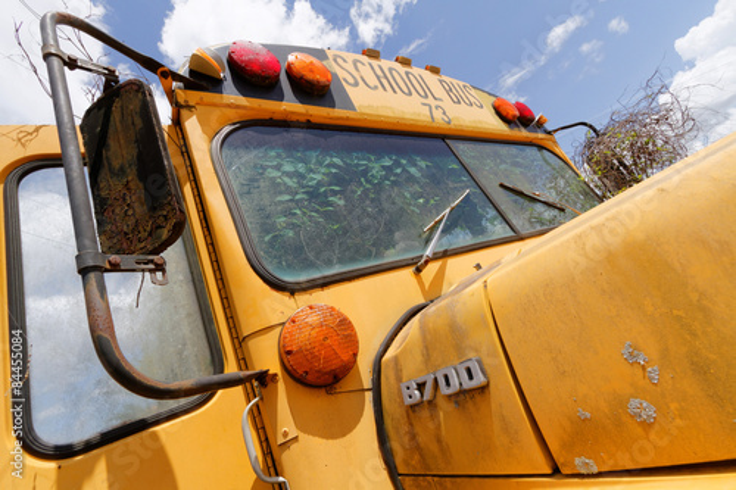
depth offset the windshield glass at [348, 197] relative to the black rubber trim at [18, 324]:
53.9 cm.
3D distance between the mirror mounting arm at [89, 233] and the rusty mirror housing at [131, 172]:
20.0 cm.
estimated 3D distance, the windshield glass at [348, 197] to the point at [710, 390]:
122.1 cm.
the windshield frame at [361, 270] to the black rubber trim at [18, 324] dist:
93.6 cm.
